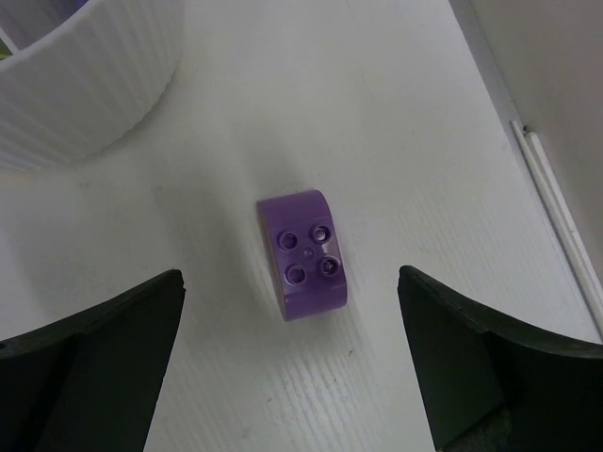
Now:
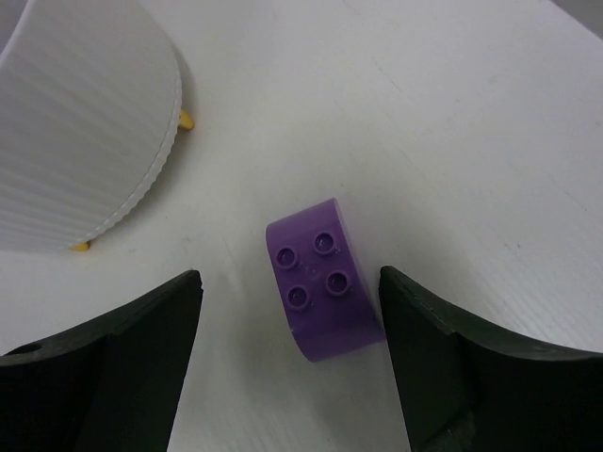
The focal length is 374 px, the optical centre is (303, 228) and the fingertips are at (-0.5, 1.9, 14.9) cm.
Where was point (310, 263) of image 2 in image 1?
[307, 248]
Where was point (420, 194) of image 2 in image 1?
[376, 199]
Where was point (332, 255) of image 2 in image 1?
[326, 243]
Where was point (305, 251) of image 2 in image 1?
[304, 238]
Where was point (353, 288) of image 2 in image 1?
[340, 271]
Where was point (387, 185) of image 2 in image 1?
[354, 185]
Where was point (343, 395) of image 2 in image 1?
[297, 344]
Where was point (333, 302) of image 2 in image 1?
[323, 281]
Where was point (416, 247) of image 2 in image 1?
[368, 239]
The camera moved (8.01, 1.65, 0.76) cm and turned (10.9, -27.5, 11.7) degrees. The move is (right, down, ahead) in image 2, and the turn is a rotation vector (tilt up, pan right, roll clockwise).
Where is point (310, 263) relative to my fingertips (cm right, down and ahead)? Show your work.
In image 1: (307, 248)
Lens distortion: small
With the camera's turn undone = (307, 248) rotated by (-10.9, 27.5, -11.7) degrees = (519, 308)
Parallax in x = 519 − 310 = 209 px
Pixels from centre = 519 − 303 = 216 px
Depth = (focal length × move right − pixels from centre × move ahead) / parallax = (374 × 8.01 − 216 × 0.76) / 209 = (2995.74 − 164.16) / 209 = 2831.58 / 209 = 13.5 cm
Right of the camera = (x − centre x) × depth / focal length = (310 − 303) × 13.5 / 374 = 0.3 cm
Down from the camera = (y − centre y) × depth / focal length = (263 − 228) × 13.5 / 374 = 1.3 cm
From the fingertips = (right, down, depth) − fingertips = (0.3, 1.3, 13.5) − (-0.5, 1.9, 14.9) = (0.8, -0.6, -1.4) cm
Would the fingertips close on that exact spot? maybe
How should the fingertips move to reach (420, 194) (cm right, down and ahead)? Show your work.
In image 1: (376, 199)
Lens distortion: small
With the camera's turn undone = (376, 199) rotated by (-10.9, 27.5, -11.7) degrees = (598, 233)
Parallax in x = 598 − 420 = 178 px
Pixels from centre = 598 − 303 = 295 px
Depth = (focal length × move right − pixels from centre × move ahead) / parallax = (374 × 8.01 − 295 × 0.76) / 178 = (2995.74 − 224.2) / 178 = 2771.54 / 178 = 15.6 cm
Right of the camera = (x − centre x) × depth / focal length = (420 − 303) × 15.6 / 374 = 4.9 cm
Down from the camera = (y − centre y) × depth / focal length = (194 − 228) × 15.6 / 374 = -1.4 cm
From the fingertips = (right, down, depth) − fingertips = (4.9, -1.4, 15.6) − (-0.5, 1.9, 14.9) = (5.4, -3.3, 0.7) cm
Would the fingertips close on that exact spot? no
